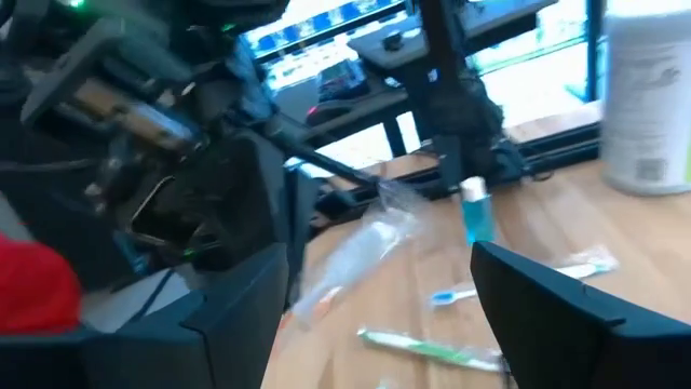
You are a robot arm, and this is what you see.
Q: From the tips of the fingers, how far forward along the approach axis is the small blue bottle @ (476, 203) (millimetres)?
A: 294
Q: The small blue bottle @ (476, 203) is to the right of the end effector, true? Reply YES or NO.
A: YES
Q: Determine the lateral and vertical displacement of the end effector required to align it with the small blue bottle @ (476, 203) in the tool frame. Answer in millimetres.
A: 138 to the right, 103 down
